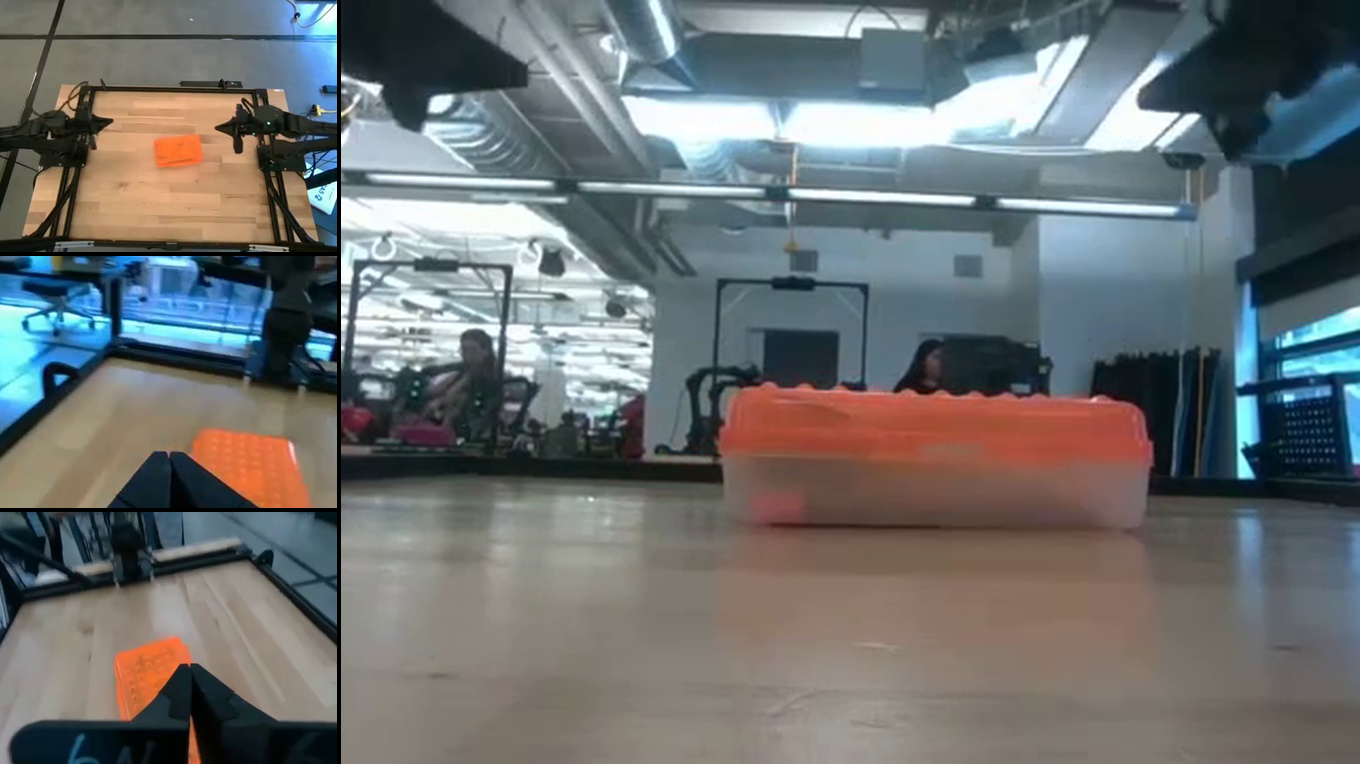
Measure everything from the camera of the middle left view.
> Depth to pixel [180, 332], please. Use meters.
3.46 m
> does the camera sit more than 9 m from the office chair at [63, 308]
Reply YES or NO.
NO
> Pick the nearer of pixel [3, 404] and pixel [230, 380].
Pixel [230, 380]
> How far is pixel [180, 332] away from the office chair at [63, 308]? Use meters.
1.24 m
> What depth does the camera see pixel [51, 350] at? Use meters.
3.14 m
